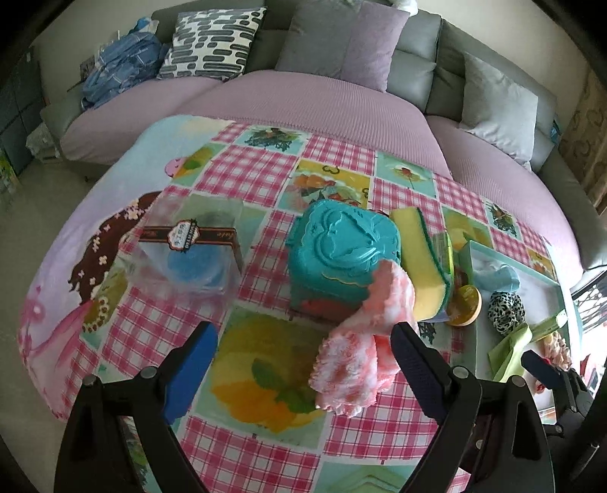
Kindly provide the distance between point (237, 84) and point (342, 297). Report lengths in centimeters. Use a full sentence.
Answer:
Point (237, 84) and point (342, 297) are 75.0 centimeters apart.
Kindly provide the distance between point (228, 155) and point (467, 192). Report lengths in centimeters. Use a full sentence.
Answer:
Point (228, 155) and point (467, 192) are 45.3 centimeters apart.
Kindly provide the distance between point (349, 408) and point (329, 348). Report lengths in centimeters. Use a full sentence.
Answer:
Point (349, 408) and point (329, 348) are 9.1 centimeters apart.
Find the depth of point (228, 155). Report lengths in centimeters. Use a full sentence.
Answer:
Along the camera's viewing axis, point (228, 155) is 33.4 centimeters out.
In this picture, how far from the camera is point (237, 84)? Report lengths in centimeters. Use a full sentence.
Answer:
From the lens, point (237, 84) is about 56.2 centimeters away.
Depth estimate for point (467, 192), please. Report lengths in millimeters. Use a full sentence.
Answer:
Point (467, 192) sits 369 millimeters from the camera.
